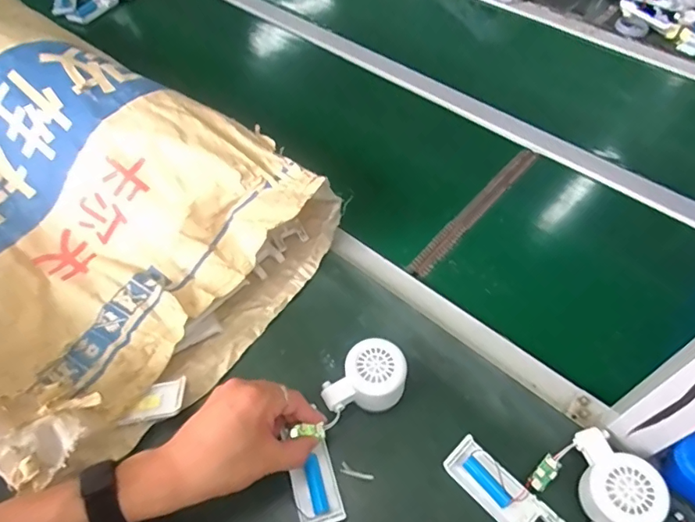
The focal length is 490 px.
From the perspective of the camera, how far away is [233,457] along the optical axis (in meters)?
0.378

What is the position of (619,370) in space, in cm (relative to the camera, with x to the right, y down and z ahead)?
(27.4, 11.0, 49.7)

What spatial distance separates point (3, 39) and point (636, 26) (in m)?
1.069

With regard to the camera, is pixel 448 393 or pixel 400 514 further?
pixel 448 393

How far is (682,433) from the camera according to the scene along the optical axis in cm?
38.8

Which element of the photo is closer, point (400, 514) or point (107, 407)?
point (400, 514)

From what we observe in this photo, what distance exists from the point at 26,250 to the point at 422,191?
1.216m

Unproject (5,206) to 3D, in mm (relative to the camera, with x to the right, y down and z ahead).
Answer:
(-394, -63, 569)

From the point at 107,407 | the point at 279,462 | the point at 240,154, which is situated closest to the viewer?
the point at 279,462

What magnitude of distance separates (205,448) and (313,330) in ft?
0.648

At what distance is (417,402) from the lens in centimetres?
49.5

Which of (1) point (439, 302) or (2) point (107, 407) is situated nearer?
(2) point (107, 407)

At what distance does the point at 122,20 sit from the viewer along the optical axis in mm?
1146

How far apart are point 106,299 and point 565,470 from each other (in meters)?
0.487

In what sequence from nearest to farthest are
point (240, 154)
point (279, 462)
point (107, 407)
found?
point (279, 462) < point (107, 407) < point (240, 154)

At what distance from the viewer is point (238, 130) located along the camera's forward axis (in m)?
0.555

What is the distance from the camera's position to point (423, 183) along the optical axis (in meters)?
1.573

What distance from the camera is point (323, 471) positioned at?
0.447 meters

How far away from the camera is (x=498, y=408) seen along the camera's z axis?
491 millimetres

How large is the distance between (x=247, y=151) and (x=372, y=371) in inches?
10.86

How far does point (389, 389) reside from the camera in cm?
45.3

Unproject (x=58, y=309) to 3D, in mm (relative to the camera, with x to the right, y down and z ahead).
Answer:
(-307, 51, 525)

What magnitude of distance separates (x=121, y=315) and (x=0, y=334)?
0.356 feet
